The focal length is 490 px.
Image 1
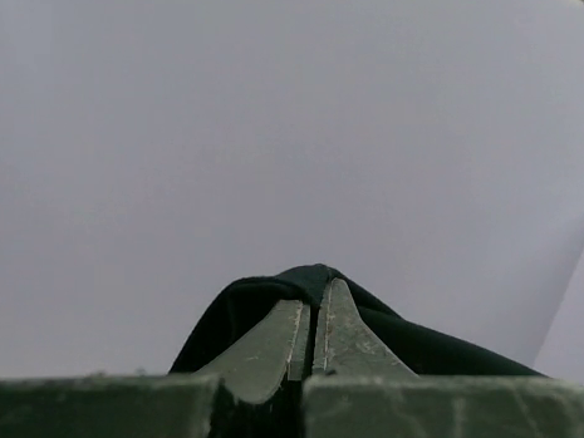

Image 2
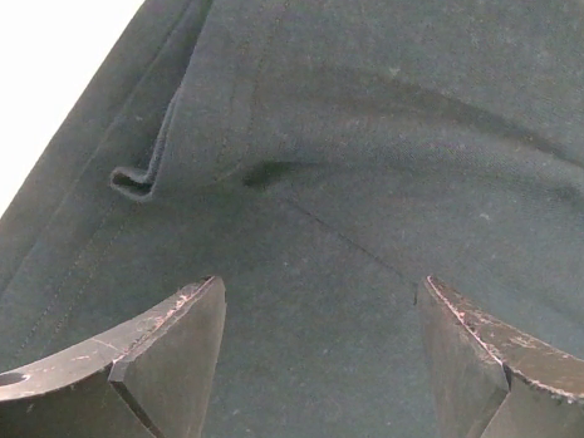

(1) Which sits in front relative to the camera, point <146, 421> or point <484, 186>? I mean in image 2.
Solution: point <146, 421>
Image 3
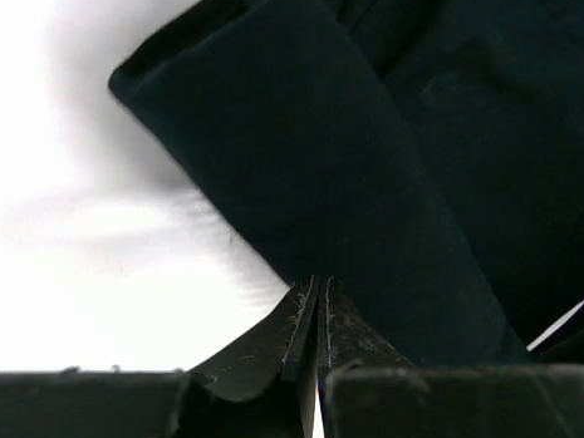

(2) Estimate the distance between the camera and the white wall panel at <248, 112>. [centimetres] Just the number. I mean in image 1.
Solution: 75.6
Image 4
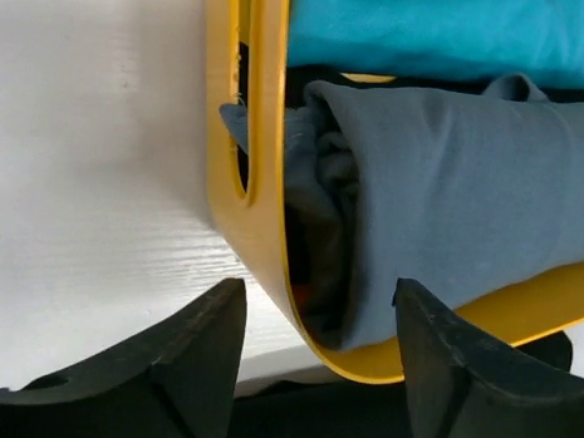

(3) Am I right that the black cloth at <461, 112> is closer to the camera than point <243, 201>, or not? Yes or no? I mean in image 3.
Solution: No
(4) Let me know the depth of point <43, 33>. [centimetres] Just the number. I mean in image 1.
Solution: 67.2
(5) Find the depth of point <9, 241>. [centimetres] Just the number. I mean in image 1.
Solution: 72.8
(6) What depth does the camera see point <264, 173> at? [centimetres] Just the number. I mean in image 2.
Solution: 18.8
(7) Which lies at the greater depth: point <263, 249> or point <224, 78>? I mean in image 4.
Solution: point <224, 78>
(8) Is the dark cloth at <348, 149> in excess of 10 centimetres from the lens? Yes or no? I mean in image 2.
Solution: Yes
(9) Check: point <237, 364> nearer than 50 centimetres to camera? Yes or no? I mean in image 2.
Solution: Yes
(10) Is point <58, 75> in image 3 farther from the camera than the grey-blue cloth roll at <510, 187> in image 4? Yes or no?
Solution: No
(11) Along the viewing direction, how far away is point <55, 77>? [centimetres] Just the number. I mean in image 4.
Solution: 20.2
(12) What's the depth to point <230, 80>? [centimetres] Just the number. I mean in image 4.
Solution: 17.1
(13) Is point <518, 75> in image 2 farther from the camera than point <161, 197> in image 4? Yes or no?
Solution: No
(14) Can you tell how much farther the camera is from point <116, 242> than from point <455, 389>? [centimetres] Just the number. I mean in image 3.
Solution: 15.6
